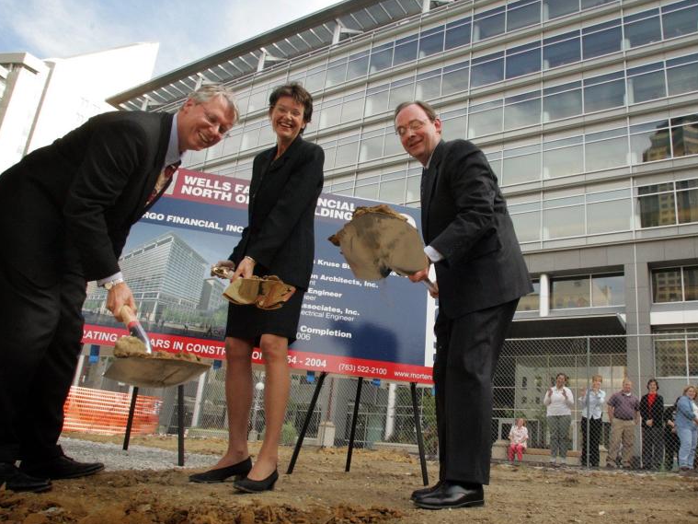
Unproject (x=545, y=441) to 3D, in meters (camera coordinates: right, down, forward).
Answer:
(4.02, 3.66, 11.12)

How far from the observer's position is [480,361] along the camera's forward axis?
98.9 inches

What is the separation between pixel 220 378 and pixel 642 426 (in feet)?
35.4

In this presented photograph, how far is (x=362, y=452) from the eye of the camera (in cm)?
922

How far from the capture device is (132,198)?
257 centimetres

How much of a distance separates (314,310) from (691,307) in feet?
56.3

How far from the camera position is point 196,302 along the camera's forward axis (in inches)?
242

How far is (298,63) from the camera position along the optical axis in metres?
31.9

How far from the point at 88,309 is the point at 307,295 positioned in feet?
7.26

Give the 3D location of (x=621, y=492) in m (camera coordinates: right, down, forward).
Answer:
(1.87, 1.58, 3.71)

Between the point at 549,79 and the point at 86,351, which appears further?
the point at 549,79

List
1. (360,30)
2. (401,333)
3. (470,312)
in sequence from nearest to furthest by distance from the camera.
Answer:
(470,312)
(401,333)
(360,30)

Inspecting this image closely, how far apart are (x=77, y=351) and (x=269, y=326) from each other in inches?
34.2

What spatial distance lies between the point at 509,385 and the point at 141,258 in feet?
31.3

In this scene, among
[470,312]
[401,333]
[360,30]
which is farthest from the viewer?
[360,30]

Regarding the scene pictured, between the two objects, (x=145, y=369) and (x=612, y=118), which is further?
(x=612, y=118)

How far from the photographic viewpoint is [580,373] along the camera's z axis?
13835 millimetres

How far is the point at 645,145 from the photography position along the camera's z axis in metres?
20.2

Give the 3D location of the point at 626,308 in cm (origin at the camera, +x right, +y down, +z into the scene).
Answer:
(988, 164, 1921)

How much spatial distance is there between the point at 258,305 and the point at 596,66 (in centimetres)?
2330

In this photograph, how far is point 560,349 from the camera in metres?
15.0

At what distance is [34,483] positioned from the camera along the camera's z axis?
2127 mm

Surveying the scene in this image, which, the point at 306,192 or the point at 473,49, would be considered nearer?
the point at 306,192
